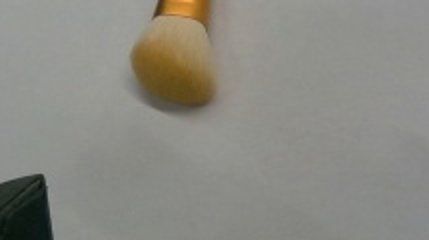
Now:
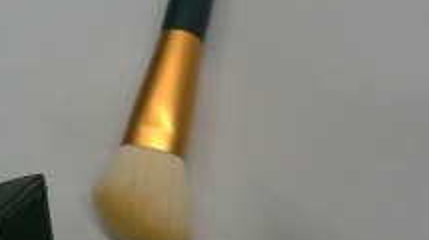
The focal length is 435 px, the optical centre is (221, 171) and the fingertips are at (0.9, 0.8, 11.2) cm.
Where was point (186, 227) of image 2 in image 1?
[210, 72]
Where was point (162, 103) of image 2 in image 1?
out of view
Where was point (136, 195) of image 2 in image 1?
[167, 42]
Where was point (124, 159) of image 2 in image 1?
[156, 22]
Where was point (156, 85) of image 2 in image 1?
out of view
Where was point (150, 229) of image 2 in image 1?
[180, 68]
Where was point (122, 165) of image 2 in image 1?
[154, 25]
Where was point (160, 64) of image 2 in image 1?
out of view
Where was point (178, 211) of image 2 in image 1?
[203, 57]
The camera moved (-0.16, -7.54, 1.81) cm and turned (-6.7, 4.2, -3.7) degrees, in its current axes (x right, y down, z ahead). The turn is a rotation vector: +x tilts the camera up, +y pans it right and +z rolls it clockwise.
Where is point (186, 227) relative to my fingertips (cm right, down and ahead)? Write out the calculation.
Same point in image 1: (210, 72)
Lens distortion: small
Corrected for the turn = (210, 72) rotated by (6.7, -4.2, 3.7) degrees = (185, 15)
Parallax in y = 15 - 227 = -212 px
Pixels from centre = 15 - 171 = -156 px
Depth = (focal length * move down - pixels from centre * move ahead) / parallax = (435 * (-7.54) - (-156) * 1.81) / (-212) = (-3279.9 - (-282.36)) / (-212) = -2997.54 / (-212) = 14.1 cm
Right of the camera = (x - centre x) * depth / focal length = (186 - 221) * 14.1 / 435 = -1.1 cm
Down from the camera = (y - centre y) * depth / focal length = (227 - 171) * 14.1 / 435 = 1.8 cm
Offset = (right, down, depth) - fingertips = (-1.1, 1.8, 14.1) - (0.9, 0.8, 11.2) = (-2.0, 1.0, 2.9) cm
If I closed now, would that point be between the fingertips? no
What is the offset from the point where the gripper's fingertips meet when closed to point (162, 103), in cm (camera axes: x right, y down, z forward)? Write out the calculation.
Same point in image 1: out of view, so can't triangulate
Estimated depth: about 14.9 cm
Right of the camera = (x - centre x) * depth / focal length = (162 - 221) * 14.9 / 435 = -2.0 cm
Down from the camera = (y - centre y) * depth / focal length = (103 - 171) * 14.9 / 435 = -2.3 cm
Offset = (right, down, depth) - fingertips = (-2.0, -2.3, 14.9) - (0.9, 0.8, 11.2) = (-2.9, -3.1, 3.7) cm
If I closed now, would that point be between the fingertips? no
